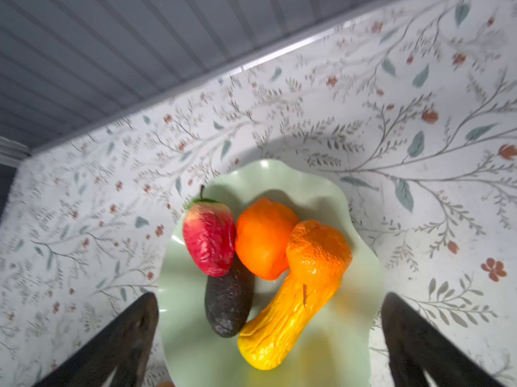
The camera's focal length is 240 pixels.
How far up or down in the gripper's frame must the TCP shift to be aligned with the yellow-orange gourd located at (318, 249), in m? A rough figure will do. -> 0.04 m down
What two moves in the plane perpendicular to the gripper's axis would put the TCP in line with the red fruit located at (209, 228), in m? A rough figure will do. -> 0.06 m to the left, 0.06 m down
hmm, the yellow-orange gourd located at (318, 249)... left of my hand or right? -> right
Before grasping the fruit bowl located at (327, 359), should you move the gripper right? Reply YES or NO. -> YES
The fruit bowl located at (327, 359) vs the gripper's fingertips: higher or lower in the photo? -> lower
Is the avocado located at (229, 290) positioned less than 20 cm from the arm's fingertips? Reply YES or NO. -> YES
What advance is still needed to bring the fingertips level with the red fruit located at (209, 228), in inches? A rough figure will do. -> approximately 5 in
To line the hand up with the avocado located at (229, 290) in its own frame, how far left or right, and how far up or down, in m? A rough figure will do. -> 0.04 m to the left, 0.12 m down
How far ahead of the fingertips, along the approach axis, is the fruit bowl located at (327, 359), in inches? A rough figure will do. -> approximately 2 in
